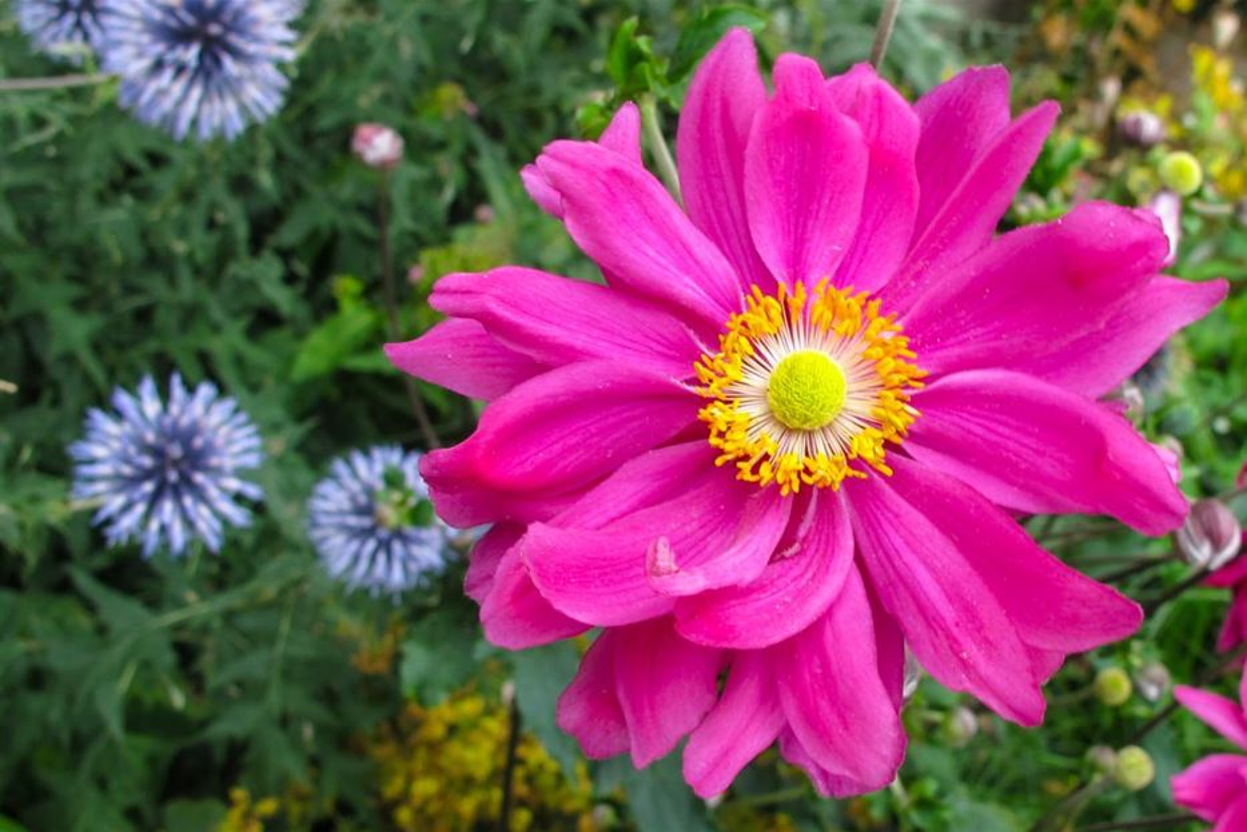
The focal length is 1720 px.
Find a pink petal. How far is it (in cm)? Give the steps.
Location: (1042, 450)
Edge pixels: (913, 402), (1186, 504)
Span in the image = √((1186 - 913)² + (504 - 402)²) = 291 px
True span ≈ 3.0 cm
Depth = focal length · true span / span in the image = 1720 · 3.0 / 291 = 17.7 cm
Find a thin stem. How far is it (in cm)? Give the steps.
Location: (393, 310)
Edge pixels: (382, 171), (430, 446)
Span in the image = √((430 - 382)² + (446 - 171)²) = 279 px
True span ≈ 4.4 cm
Depth = focal length · true span / span in the image = 1720 · 4.4 / 279 = 27.1 cm
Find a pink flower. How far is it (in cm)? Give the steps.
Location: (801, 418)
Edge pixels: (494, 639), (1102, 204)
Span in the image = √((1102 - 494)² + (639 - 204)²) = 748 px
True span ≈ 7.8 cm
Depth = focal length · true span / span in the image = 1720 · 7.8 / 748 = 17.9 cm
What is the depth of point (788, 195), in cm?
18.3
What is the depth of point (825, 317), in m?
0.188
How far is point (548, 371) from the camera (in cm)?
17.9
